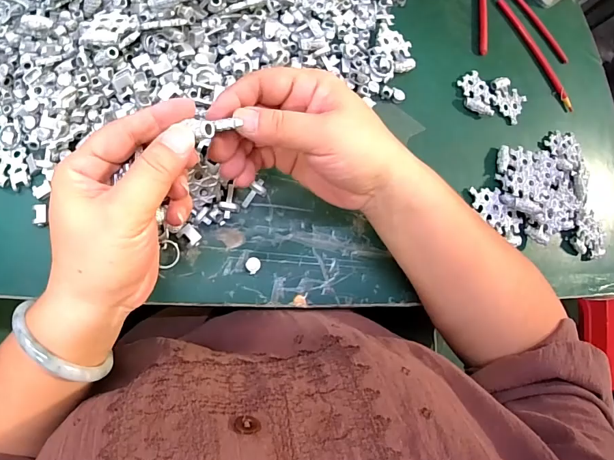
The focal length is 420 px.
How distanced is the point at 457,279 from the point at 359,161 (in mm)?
106

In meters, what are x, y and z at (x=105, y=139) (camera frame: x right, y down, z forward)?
(-0.097, -0.047, 0.188)

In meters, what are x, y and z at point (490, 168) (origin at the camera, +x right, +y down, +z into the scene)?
(0.173, -0.055, 0.356)

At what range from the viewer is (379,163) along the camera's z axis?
9.28 inches

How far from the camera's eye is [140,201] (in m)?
0.18

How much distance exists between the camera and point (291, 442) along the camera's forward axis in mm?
184

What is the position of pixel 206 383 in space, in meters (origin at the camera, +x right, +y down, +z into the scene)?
(-0.051, 0.083, 0.212)

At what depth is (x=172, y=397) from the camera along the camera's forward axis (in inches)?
7.69

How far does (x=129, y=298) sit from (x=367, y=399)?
13.6cm

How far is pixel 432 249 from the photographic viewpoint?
26.6cm

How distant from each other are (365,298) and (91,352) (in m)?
0.20

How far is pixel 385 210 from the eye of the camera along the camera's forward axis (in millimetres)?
263

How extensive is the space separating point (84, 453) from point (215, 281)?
0.499 ft

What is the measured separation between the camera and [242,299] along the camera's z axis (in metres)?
0.29

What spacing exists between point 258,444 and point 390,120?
26.4 centimetres

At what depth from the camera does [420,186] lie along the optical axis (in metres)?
0.25

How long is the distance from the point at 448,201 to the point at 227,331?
18.0 cm

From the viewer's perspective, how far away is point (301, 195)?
0.31 m
